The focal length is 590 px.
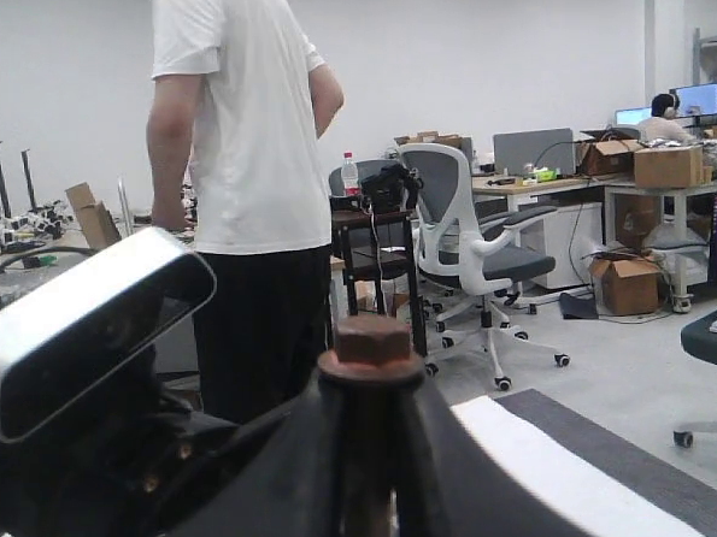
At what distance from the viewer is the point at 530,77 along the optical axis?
4.830 meters

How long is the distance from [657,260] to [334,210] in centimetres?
219.8

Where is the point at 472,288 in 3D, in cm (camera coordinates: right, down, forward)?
(49.5, 8.6, 254.3)

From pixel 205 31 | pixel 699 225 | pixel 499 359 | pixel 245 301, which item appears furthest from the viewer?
pixel 699 225

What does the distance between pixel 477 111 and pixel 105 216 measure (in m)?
3.345

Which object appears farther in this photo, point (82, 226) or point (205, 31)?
point (82, 226)

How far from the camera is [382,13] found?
14.160 feet

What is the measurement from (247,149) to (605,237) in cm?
314.8

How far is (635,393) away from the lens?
242.4 cm

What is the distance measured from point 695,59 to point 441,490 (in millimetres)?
6463

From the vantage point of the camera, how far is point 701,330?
180.9cm

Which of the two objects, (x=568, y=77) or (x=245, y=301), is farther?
(x=568, y=77)

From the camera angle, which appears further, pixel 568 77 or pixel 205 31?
pixel 568 77

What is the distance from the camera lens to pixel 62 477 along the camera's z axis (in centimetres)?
19.4

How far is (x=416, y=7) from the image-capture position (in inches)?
173.19

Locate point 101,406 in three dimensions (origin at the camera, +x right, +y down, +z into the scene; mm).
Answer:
(-85, 46, 201)

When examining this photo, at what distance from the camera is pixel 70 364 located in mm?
164

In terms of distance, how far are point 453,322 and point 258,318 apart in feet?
6.934

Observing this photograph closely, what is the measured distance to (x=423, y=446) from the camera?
3.46 inches

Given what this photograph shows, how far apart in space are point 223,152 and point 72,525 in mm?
1174

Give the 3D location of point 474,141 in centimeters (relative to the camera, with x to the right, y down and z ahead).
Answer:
(93.2, -102.5, 471.3)

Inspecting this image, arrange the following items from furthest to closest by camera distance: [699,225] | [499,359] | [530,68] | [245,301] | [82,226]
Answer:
[530,68]
[699,225]
[499,359]
[82,226]
[245,301]

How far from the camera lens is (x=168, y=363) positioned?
292.3 centimetres
